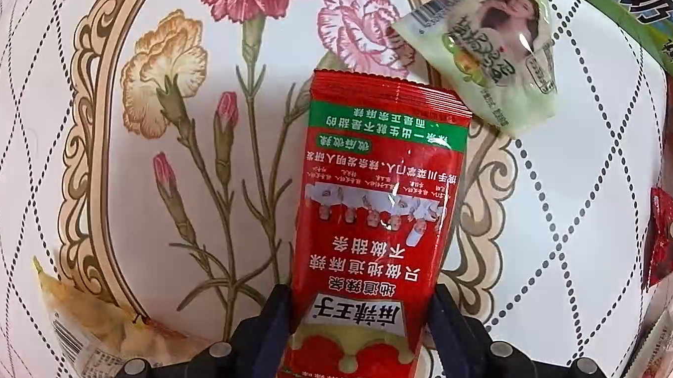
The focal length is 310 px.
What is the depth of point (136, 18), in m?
0.082
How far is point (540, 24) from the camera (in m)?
0.079
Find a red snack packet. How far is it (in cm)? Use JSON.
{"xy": [381, 231], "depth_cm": 9.3}
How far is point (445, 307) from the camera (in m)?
0.091
